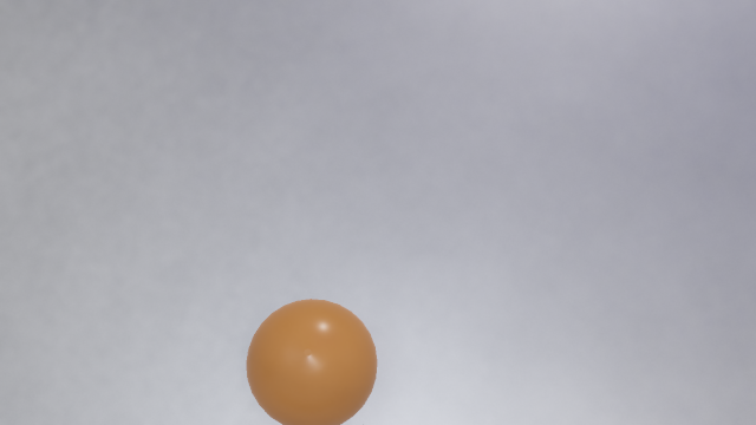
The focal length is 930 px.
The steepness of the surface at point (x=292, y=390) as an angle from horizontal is 35°.
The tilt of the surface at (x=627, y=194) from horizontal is 0°.
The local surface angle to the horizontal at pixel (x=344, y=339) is 35°.
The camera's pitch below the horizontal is 71°.
